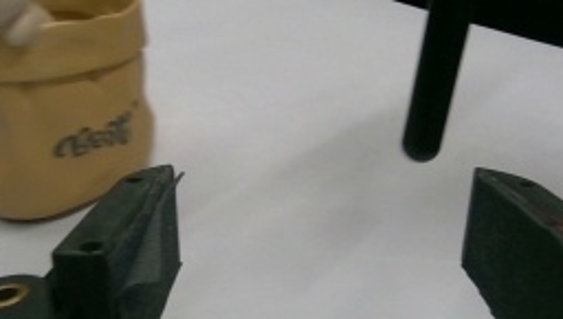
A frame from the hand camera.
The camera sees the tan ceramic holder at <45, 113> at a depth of 16.5 cm.
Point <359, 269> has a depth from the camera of 18.7 cm.
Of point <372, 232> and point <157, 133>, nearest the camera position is point <372, 232>.
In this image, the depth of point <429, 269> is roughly 19.1 cm.
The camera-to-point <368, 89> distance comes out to 33.3 cm.
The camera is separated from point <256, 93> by 30.9 cm.
